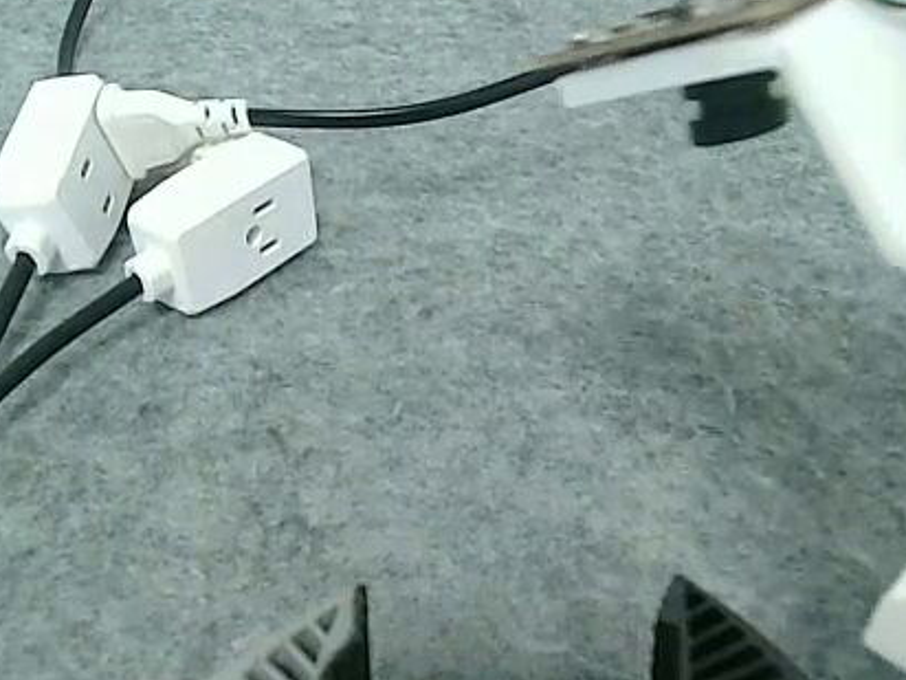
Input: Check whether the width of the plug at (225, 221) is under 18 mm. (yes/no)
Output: No
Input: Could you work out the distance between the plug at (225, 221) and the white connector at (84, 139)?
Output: 45 mm
